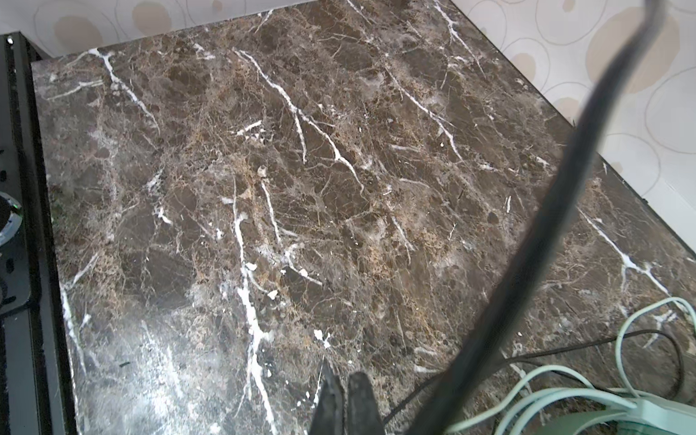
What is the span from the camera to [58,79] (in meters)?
0.42

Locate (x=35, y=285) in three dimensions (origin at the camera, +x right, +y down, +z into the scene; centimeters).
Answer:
(-31.1, 6.3, 30.1)

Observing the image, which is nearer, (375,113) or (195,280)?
(195,280)

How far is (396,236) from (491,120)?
254 mm

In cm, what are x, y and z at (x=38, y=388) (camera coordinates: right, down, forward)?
(-27.7, 14.3, 27.0)

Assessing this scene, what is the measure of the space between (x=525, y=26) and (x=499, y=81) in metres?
0.11

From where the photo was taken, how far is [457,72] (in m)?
0.52

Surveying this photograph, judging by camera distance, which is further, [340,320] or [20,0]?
[20,0]

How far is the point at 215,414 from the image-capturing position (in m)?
0.28

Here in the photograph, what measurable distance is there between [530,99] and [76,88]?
0.68 m

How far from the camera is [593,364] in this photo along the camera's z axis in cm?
33.2

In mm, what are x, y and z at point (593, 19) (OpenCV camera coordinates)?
(360, -273, 446)

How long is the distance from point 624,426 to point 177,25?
79.3 centimetres

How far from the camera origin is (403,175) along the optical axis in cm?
41.2

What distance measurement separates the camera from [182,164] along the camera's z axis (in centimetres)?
38.3

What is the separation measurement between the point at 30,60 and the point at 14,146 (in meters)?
0.19

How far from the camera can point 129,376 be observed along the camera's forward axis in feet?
0.93

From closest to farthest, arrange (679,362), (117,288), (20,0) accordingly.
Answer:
1. (117,288)
2. (679,362)
3. (20,0)

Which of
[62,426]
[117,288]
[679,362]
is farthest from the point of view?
[679,362]

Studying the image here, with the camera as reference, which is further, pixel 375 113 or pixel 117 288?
pixel 375 113

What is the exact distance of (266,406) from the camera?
0.931 ft

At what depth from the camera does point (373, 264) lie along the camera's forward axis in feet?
1.16

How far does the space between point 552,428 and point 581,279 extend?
0.17m
